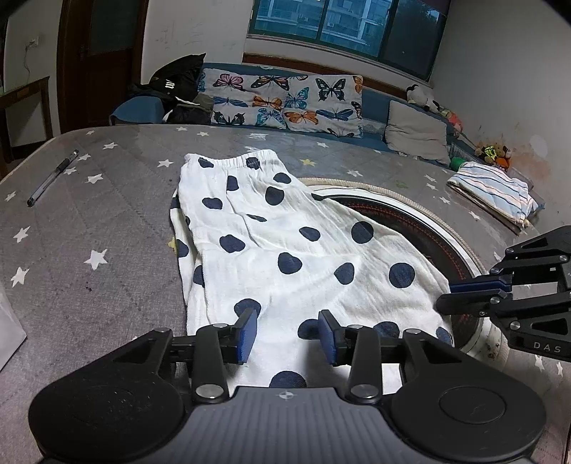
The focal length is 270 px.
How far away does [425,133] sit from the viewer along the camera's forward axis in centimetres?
181.1

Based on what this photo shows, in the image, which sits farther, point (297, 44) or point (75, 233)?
point (297, 44)

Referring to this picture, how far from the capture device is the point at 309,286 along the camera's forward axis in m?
0.193

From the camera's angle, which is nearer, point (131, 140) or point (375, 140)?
point (131, 140)

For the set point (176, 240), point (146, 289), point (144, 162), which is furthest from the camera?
point (144, 162)

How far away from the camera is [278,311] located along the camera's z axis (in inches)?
6.81

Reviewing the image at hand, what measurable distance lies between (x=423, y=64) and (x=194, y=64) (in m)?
2.532

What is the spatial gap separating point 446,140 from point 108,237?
2525 millimetres

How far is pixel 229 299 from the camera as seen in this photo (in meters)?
0.172

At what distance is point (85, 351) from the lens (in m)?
0.128

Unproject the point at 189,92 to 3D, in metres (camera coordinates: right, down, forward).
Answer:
(-0.568, -0.915, 1.266)

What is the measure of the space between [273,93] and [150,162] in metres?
1.544

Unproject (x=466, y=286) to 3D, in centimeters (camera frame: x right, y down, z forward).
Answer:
(14.4, 2.8, 18.0)

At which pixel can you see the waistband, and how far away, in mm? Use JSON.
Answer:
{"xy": [242, 161], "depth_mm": 301}

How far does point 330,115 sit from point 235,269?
5.894 feet

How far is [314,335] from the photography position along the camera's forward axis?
16.6 centimetres

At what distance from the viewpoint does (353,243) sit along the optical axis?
0.235 meters

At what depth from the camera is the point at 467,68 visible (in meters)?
1.757
